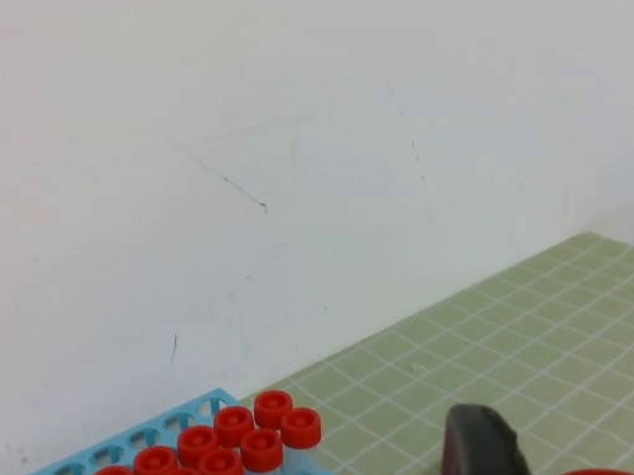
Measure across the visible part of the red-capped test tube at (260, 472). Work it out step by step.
True span ~ 2.4 cm
Endpoints: (246, 473), (280, 472)
Span in pixels = sqrt((280 - 246)**2 + (473 - 472)**2) = 34 px
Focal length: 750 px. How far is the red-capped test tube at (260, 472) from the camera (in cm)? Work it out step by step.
Distance = focal length * true span / span in pixels = 750 * 2.4 / 34 = 52.9 cm
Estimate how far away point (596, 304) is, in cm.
91.7
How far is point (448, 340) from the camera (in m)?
0.853
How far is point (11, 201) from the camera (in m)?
0.532
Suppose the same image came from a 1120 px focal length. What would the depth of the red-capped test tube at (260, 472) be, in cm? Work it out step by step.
Distance = focal length * true span / span in pixels = 1120 * 2.4 / 34 = 79.1 cm
